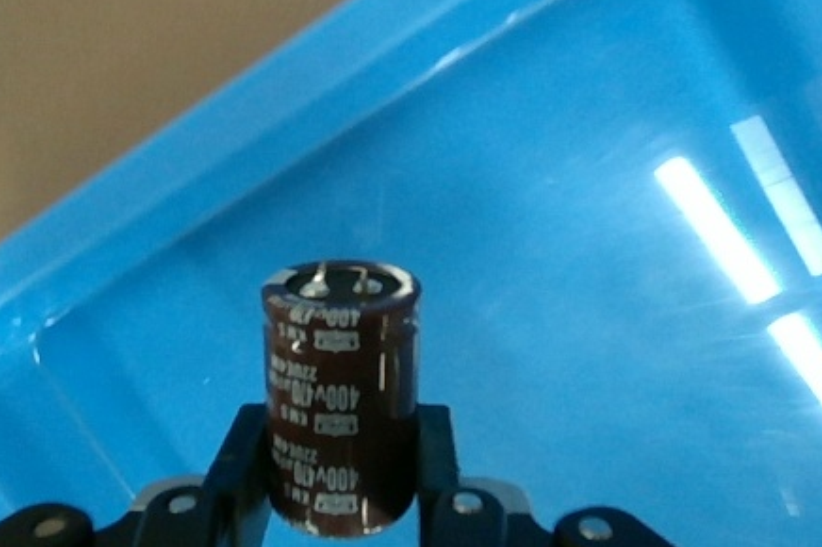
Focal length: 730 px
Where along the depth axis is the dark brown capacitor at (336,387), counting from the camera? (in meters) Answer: Its depth is about 0.124 m.
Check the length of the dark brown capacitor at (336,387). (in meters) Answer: 0.050 m or so.
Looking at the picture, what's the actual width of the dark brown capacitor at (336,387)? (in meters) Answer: Roughly 0.027 m.
